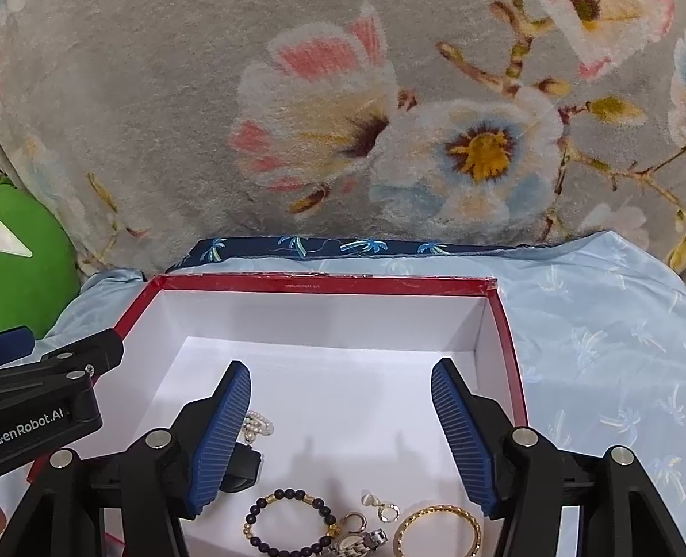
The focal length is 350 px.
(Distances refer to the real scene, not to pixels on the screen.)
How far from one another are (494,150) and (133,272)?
0.541 m

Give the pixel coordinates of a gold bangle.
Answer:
(440,540)

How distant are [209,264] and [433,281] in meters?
0.271

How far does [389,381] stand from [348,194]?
20.7cm

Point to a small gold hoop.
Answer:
(353, 521)

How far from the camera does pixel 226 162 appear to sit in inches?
14.43

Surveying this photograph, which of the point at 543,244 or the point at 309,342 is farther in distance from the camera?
the point at 543,244

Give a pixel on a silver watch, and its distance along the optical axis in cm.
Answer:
(348,549), 19.3 cm

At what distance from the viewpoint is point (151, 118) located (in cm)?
32.4

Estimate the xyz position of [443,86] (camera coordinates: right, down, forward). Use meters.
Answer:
(0.092, -0.177, 0.286)

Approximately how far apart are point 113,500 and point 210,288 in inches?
11.31

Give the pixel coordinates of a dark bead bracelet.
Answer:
(290, 523)

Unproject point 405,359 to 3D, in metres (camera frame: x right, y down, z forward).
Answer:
(0.060, 0.077, 0.330)

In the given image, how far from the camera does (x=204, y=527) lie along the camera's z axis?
214 mm

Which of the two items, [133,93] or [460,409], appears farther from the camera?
[133,93]

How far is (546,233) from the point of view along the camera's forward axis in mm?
407

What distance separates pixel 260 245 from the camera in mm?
421

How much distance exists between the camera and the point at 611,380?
0.271 metres

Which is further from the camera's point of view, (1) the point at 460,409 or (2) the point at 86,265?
(2) the point at 86,265

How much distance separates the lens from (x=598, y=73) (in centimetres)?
23.8

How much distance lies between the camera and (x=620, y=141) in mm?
281
